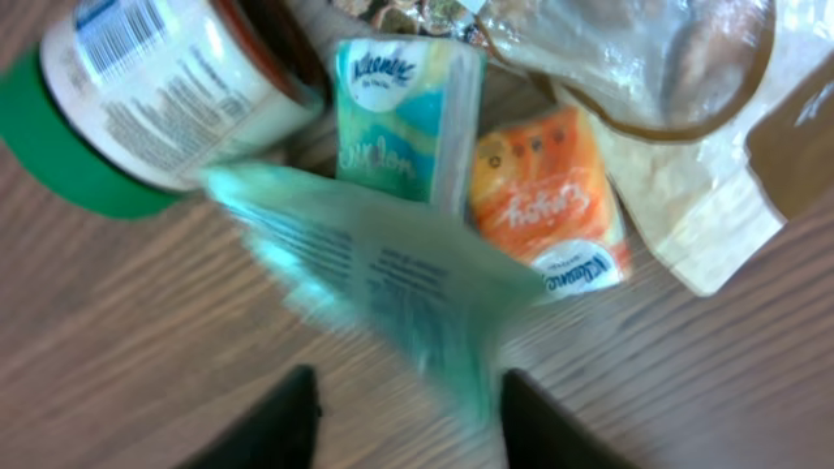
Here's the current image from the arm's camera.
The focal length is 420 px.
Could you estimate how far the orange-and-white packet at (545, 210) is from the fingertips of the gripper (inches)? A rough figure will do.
4 inches
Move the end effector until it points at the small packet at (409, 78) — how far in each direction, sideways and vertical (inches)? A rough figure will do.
0 inches to the left, then 2 inches up
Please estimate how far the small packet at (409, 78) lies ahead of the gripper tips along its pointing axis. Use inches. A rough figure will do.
3 inches
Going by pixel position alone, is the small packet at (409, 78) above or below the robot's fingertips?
above
